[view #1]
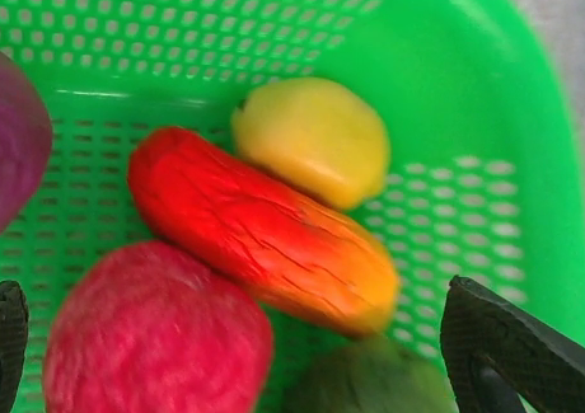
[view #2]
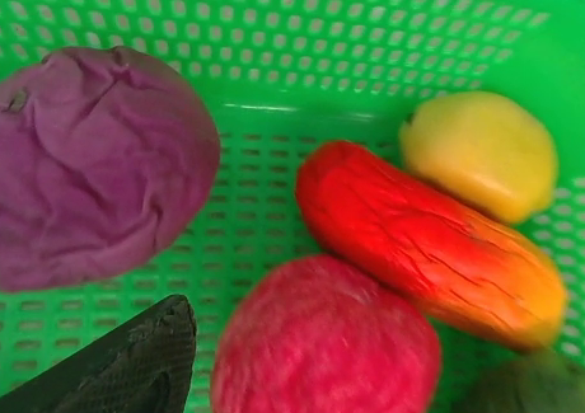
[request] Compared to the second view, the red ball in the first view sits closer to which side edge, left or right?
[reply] left
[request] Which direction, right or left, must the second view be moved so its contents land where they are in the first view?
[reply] left
